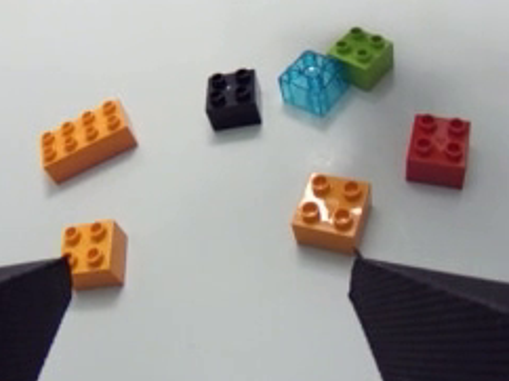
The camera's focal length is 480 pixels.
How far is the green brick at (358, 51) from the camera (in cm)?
29.7
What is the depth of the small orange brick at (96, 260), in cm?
25.9
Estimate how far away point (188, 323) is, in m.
0.221
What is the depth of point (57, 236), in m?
0.281
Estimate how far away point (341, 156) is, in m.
0.258
